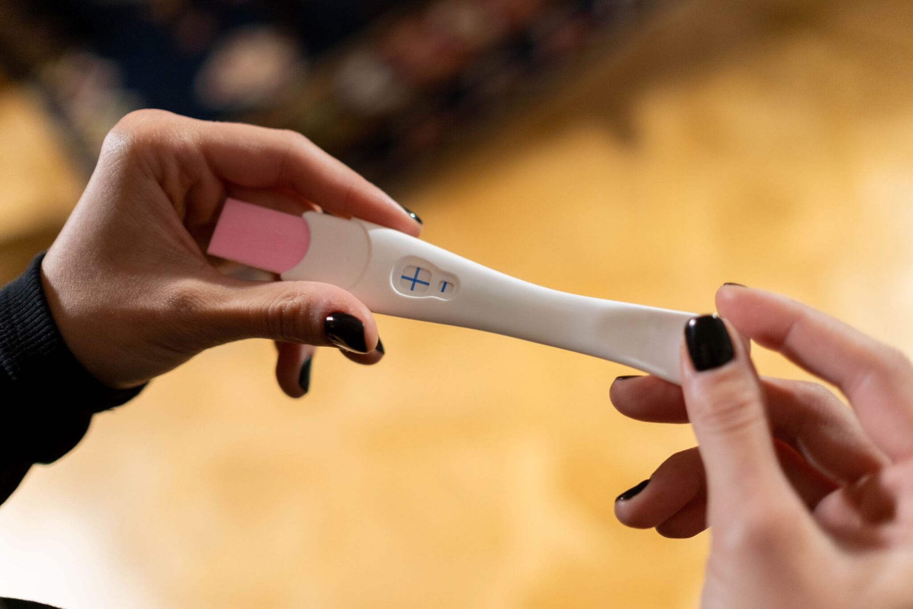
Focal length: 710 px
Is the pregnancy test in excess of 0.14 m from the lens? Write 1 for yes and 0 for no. 1
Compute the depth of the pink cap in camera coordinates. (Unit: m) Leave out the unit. 0.201
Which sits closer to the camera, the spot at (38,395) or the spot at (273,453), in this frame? spot at (38,395)
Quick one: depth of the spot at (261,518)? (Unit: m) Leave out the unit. 0.284
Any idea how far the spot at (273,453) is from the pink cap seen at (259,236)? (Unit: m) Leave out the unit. 0.127
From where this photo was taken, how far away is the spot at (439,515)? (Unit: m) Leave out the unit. 0.279
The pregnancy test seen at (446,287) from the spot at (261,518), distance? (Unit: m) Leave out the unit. 0.150
